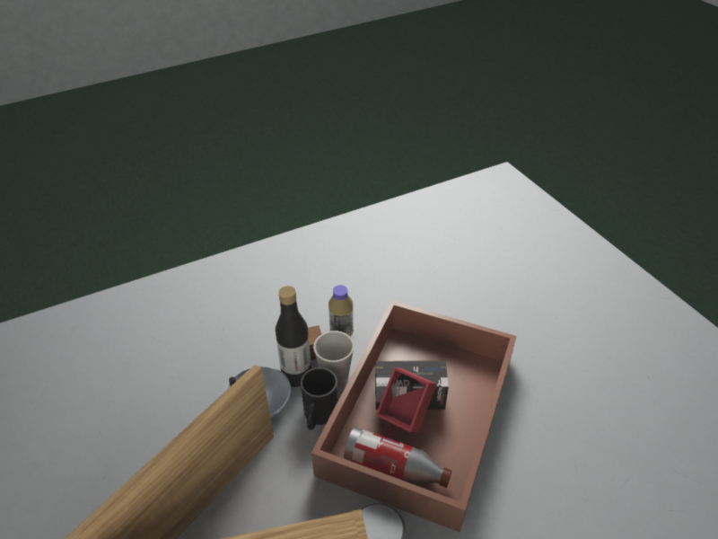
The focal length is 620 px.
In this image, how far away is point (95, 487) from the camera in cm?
105.8

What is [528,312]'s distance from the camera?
1356mm

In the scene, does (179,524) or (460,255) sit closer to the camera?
(179,524)

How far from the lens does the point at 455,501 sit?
0.958m

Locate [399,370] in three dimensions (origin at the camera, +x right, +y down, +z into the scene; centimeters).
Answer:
(7.3, 18.0, 110.5)

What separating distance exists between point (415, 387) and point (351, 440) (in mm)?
154

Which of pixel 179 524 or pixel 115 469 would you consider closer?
pixel 179 524

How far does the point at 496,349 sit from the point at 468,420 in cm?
16.5

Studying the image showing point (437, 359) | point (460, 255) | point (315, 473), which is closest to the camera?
point (315, 473)

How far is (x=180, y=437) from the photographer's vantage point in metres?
0.897

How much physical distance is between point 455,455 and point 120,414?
0.624m

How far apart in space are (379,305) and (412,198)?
41.3 centimetres

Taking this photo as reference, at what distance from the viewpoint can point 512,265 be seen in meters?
1.467

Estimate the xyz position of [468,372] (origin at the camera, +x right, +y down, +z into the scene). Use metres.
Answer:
(0.216, 0.204, 1.232)

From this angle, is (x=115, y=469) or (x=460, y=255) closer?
(x=115, y=469)

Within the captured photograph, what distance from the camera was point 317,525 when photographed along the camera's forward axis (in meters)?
0.801

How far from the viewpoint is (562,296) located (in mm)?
1392

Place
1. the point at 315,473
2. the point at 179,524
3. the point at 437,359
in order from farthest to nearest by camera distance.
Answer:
the point at 437,359, the point at 315,473, the point at 179,524

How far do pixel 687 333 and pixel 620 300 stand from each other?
14.7 cm

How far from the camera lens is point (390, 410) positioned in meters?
1.136

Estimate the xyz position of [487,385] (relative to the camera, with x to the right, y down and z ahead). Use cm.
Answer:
(25.0, 22.6, 120.7)

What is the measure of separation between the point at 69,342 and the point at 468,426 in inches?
32.73

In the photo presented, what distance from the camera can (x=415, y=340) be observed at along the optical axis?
1.294 metres
